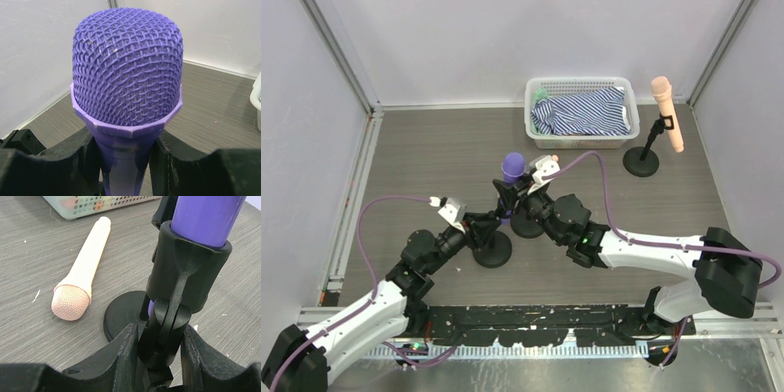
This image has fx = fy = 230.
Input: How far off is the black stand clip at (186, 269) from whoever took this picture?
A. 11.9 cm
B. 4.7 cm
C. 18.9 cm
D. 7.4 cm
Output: A.
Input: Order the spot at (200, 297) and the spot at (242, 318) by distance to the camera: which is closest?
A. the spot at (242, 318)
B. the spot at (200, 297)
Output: B.
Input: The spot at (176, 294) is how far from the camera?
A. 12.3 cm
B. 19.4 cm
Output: A.
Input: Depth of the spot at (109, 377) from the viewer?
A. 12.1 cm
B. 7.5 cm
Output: B.
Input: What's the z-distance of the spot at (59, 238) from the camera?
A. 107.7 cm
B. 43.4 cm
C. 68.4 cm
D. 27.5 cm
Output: B.
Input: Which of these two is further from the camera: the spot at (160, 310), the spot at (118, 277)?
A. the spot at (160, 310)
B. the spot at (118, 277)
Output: B.
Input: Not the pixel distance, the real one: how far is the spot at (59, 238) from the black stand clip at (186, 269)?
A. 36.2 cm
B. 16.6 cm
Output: A.
